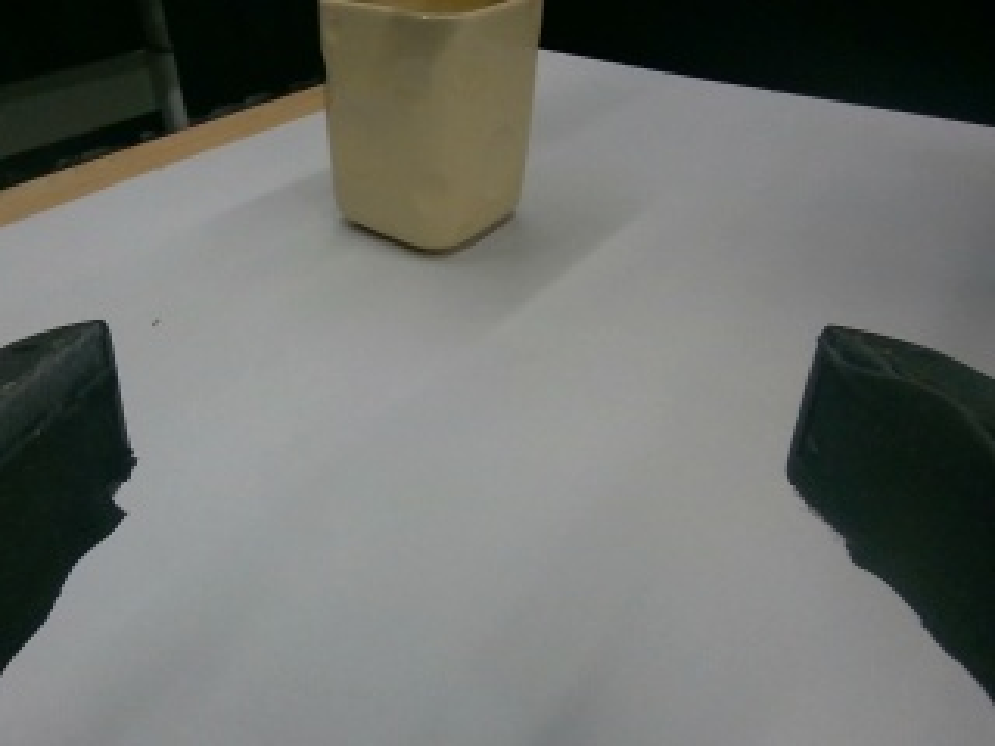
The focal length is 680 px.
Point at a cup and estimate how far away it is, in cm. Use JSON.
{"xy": [430, 60], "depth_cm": 27.8}
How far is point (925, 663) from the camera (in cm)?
17.5
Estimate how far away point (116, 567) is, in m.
0.198
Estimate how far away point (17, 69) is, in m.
1.511
